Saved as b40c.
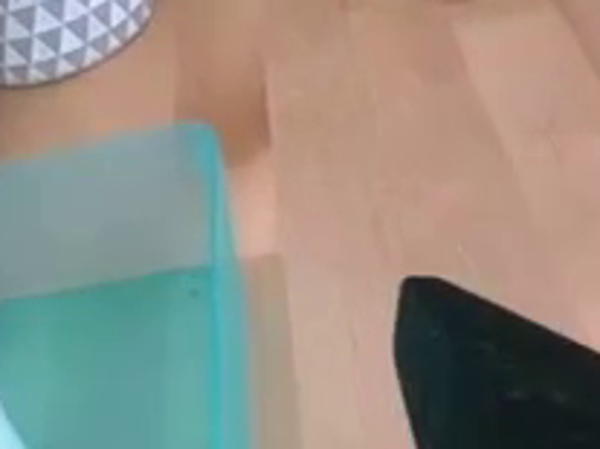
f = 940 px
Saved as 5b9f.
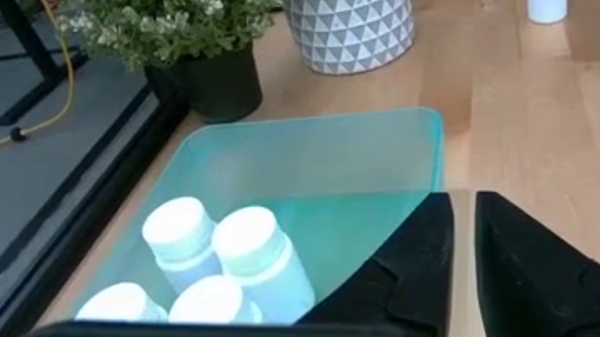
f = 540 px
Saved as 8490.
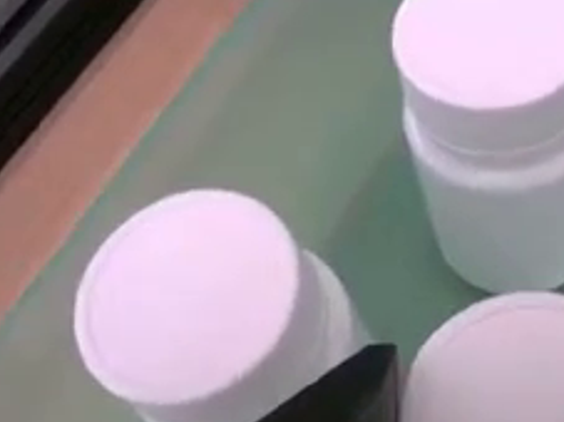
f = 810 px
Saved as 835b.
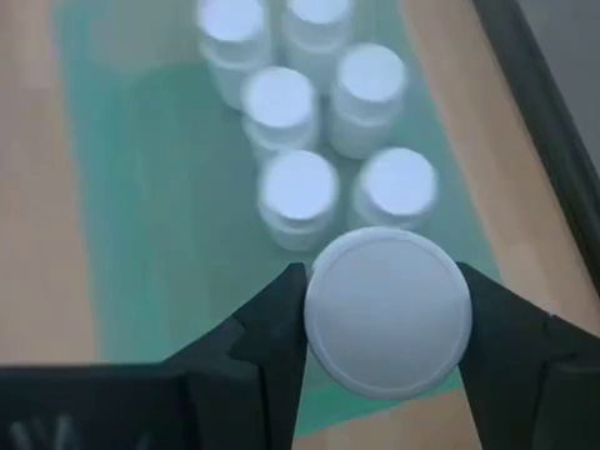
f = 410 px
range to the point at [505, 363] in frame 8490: 11 cm
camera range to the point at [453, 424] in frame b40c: 10 cm
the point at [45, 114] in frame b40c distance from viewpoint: 51 cm
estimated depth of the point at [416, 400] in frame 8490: 11 cm
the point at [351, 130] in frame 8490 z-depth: 22 cm
